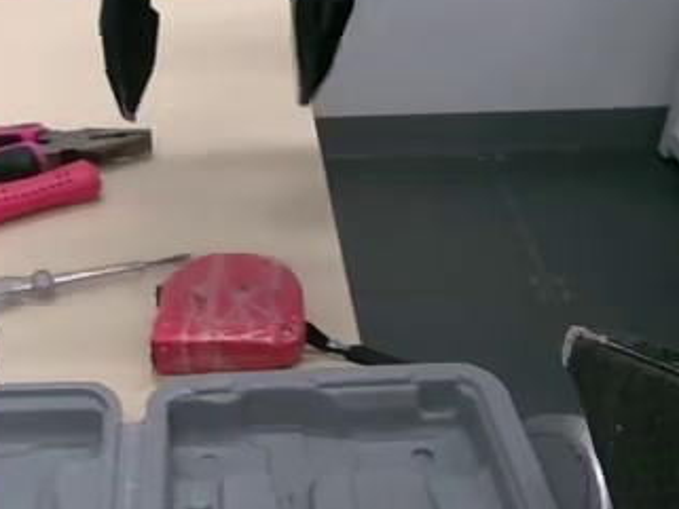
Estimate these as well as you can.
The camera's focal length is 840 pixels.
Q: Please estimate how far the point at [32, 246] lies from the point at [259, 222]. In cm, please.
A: 10.9 centimeters
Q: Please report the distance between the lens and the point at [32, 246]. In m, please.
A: 0.378 meters
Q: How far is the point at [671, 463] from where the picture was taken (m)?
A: 0.086 meters
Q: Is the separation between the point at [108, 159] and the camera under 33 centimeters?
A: No
